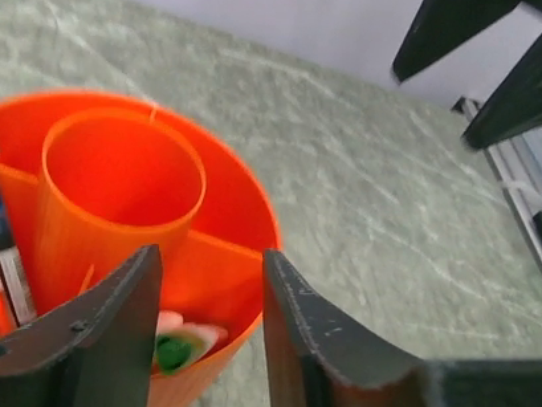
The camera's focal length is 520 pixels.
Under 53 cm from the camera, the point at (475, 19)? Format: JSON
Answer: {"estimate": true}
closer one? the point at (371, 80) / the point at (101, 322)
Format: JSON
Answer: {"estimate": "point at (101, 322)"}
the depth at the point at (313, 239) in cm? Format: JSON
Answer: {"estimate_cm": 38.6}
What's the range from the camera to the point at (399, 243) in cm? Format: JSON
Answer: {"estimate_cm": 42.2}
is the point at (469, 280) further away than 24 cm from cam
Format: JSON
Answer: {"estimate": true}
